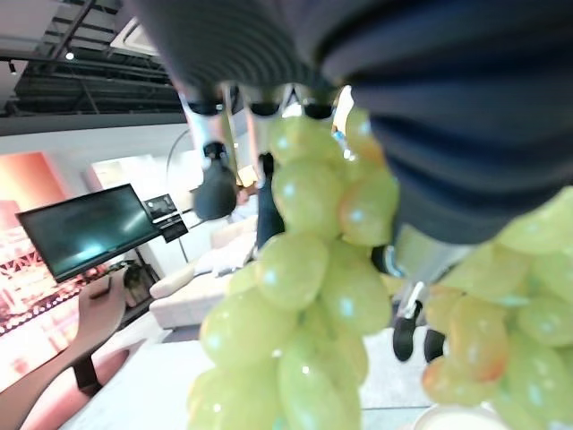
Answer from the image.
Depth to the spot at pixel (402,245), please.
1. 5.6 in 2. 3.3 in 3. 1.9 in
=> 2
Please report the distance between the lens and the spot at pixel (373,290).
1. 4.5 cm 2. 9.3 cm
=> 2
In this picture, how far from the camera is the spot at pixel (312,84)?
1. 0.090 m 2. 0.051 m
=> 1
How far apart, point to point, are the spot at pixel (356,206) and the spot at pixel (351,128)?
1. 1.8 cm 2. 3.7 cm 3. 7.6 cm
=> 2
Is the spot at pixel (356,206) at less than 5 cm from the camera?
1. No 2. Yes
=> 1
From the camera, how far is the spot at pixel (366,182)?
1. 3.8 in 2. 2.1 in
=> 1
